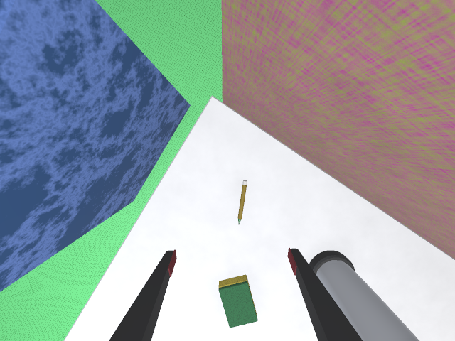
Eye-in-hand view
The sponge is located 12 in from the end effector's fingertips.
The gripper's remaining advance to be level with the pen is 8 in.
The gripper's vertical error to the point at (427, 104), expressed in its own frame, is 4 in up.
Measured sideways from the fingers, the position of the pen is 1 in to the right.
